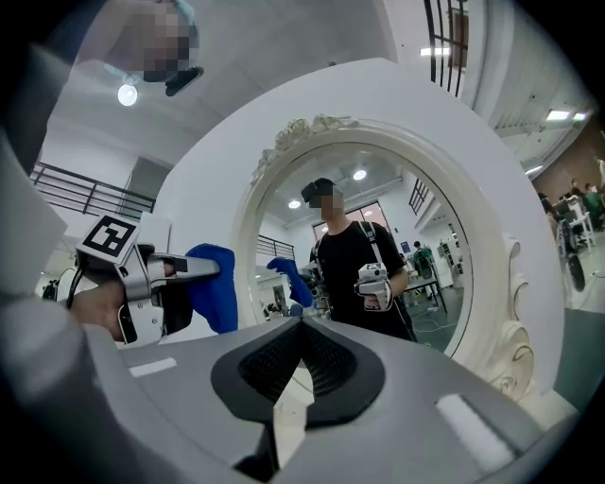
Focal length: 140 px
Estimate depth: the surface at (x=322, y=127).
Its depth is about 0.272 m.
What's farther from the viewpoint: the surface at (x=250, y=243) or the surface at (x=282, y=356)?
The surface at (x=250, y=243) is the more distant one.
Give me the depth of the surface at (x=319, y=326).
Estimated at 0.088 m.
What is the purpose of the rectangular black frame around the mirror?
The frame around the mirror is not rectangular and black; it is rounded, cream-coloured and ornately carved.
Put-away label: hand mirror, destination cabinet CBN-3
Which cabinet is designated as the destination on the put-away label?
Cabinet CBN-3
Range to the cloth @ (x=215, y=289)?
Looks like 0.186 m.
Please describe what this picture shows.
A wide-angle view from a gripper shows an ornate mirror reflecting a person in a black shirt and headgear who is wearing handheld devices, with a blue cloth held by another gripper at the left and a large indoor space around them.
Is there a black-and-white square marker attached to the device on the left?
Yes, there is.
